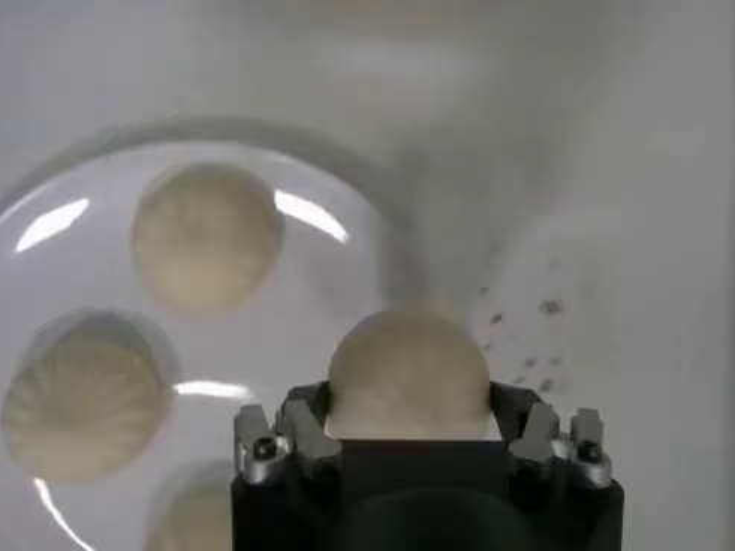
**Question:** How much deeper does the surface at <166, 29> sit in the image than the surface at <446, 485>? (in inches) Reply in plain English.
**Answer:** The extra depth of the surface at <166, 29> over the surface at <446, 485> is 8.6 inches.

**Question:** Please determine how far apart the surface at <72, 135> and the surface at <446, 485> are. (in inches) Reply in plain English.
**Answer:** A straight line from the surface at <72, 135> to the surface at <446, 485> would be 13.6 inches long.

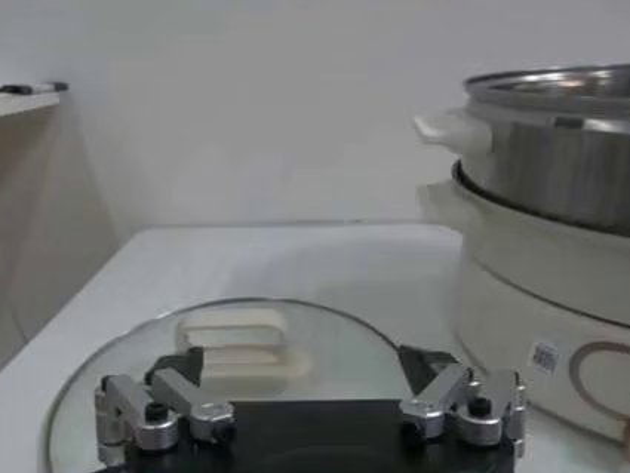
**Question:** How much deeper does the surface at <512, 65> sit in the image than the surface at <543, 83>? (in inches) Reply in plain English.
**Answer:** The extra depth of the surface at <512, 65> over the surface at <543, 83> is 7.7 inches.

**Question:** Please determine how far apart the surface at <399, 297> and the surface at <45, 43> are. (in inches) Reply in plain English.
**Answer:** A straight line from the surface at <399, 297> to the surface at <45, 43> would be 23.2 inches long.

